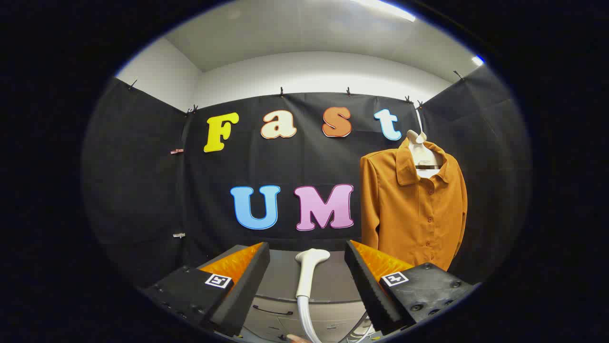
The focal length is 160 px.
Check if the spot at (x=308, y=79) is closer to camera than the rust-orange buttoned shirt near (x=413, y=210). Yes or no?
No

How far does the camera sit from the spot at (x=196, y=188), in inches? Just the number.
37.5

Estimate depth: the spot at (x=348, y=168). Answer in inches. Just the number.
37.7

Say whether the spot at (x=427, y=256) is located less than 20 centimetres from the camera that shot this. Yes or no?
No

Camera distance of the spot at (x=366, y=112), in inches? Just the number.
39.5

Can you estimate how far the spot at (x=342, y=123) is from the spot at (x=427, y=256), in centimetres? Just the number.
99.4

